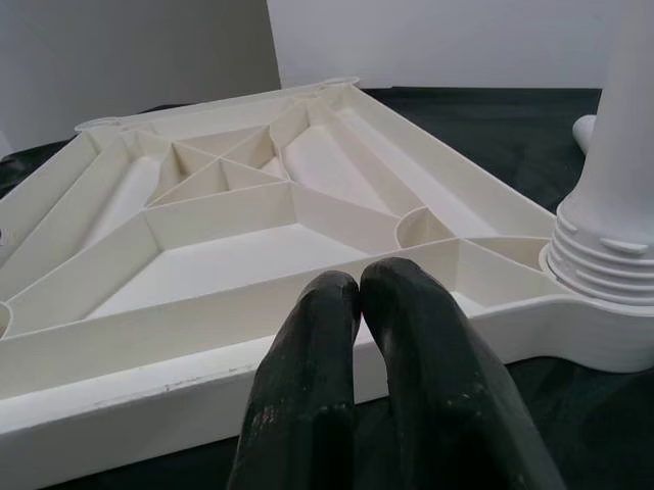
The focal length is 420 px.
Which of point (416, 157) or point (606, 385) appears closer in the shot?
point (606, 385)

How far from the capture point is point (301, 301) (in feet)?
0.266

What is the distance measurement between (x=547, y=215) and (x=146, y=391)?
17.1 cm

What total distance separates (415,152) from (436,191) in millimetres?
55

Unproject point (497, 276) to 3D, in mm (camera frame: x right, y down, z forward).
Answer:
(69, 15, 167)

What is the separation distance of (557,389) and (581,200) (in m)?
0.067

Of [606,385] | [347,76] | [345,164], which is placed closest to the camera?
[606,385]

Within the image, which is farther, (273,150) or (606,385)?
(273,150)

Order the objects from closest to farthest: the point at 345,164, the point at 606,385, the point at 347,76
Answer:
1. the point at 606,385
2. the point at 345,164
3. the point at 347,76

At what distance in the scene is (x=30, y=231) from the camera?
0.241m

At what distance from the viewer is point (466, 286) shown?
0.173 m

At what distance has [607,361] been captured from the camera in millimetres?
147

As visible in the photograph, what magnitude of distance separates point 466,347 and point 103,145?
391 millimetres

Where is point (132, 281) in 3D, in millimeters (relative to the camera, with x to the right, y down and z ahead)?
(-106, 23, 222)

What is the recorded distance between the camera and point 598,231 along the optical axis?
13.8 centimetres

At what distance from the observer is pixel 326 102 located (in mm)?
444

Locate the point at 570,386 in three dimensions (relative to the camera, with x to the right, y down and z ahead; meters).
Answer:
(0.086, 0.053, 0.146)

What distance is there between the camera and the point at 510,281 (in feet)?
0.540

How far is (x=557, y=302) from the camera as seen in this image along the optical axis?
5.52 inches

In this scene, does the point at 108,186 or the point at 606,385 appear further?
the point at 108,186

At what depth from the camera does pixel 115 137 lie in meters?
0.368

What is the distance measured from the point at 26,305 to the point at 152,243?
7.1 cm

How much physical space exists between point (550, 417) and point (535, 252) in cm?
6.5
